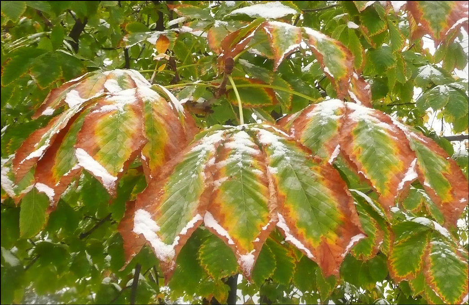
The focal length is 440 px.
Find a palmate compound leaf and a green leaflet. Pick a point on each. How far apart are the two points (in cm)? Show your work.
Palmate compound leaf: pixel (245, 199), depth: about 42.4 cm
Green leaflet: pixel (309, 202), depth: about 42.5 cm
Difference across the image: about 6.2 cm
Depth difference = 42.5 - 42.4 = 0.1 cm
Straight-line distance = sqrt(difference across the image^2 + depth difference^2) = sqrt(6.2^2 + 0.1^2) = 6.2 cm
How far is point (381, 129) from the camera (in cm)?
48.3
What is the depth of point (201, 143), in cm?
47.9
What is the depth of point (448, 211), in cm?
45.4
